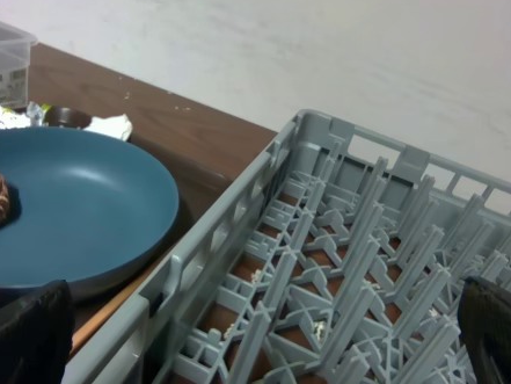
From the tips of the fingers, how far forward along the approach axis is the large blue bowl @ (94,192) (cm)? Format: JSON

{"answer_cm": 25.2}

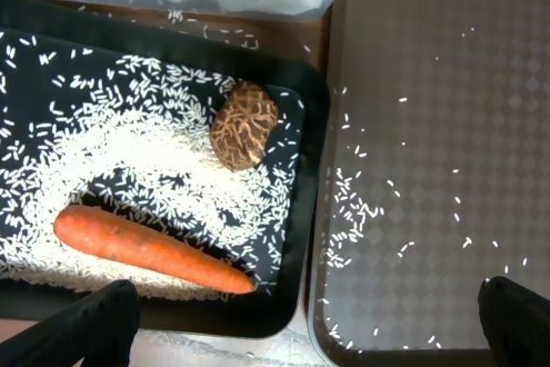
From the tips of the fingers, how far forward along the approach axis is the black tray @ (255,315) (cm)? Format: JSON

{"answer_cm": 12.0}

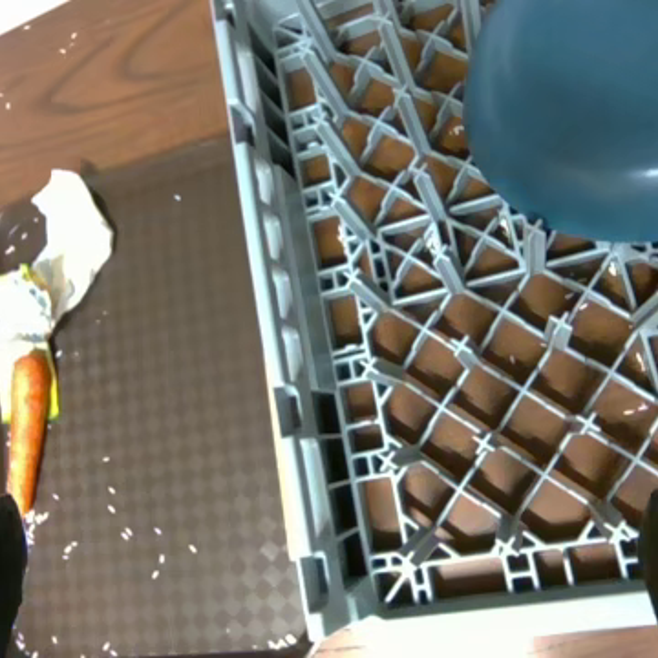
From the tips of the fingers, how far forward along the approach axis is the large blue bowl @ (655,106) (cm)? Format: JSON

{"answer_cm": 24.1}

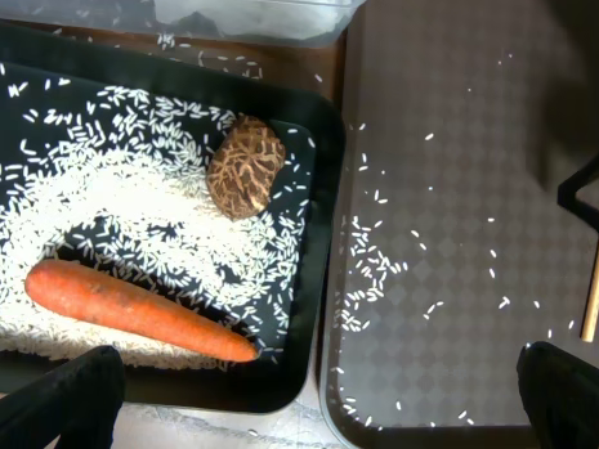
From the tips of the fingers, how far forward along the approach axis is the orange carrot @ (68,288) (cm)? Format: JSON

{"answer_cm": 11.6}

